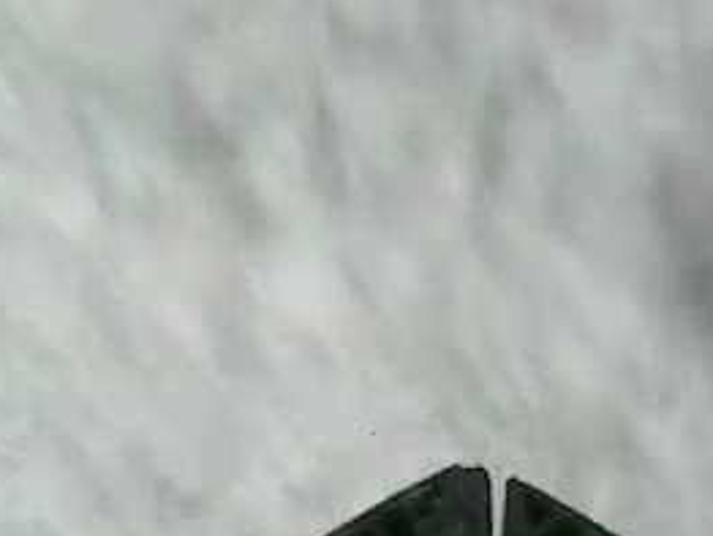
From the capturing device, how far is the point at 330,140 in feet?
0.471

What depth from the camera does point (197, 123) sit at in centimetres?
14.6

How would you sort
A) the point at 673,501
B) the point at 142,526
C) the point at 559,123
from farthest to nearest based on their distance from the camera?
the point at 142,526 → the point at 673,501 → the point at 559,123

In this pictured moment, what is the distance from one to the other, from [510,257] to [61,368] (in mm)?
61

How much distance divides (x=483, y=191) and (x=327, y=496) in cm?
5.1

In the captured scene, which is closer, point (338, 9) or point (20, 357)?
point (338, 9)

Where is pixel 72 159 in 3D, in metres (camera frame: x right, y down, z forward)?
(-0.032, -0.013, 0.152)

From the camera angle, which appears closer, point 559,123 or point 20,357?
point 559,123

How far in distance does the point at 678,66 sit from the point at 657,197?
0.62 inches

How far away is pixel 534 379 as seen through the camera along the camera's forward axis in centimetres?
15.2

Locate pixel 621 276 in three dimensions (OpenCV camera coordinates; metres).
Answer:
(0.031, 0.001, 0.143)

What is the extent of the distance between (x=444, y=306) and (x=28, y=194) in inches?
2.00

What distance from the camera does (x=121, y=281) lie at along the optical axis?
6.24 inches

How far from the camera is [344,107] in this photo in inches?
5.56

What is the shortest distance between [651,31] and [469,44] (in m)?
0.020

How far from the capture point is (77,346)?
165 mm

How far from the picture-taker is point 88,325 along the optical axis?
16.3cm

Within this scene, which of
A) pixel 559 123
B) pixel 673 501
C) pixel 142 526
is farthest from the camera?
pixel 142 526

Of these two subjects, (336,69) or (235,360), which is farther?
(235,360)

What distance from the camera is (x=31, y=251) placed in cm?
15.9

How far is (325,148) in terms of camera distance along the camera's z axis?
0.473 ft

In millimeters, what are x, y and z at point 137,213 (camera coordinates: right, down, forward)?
(-26, -6, 154)

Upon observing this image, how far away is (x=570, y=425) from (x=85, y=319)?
0.062 metres
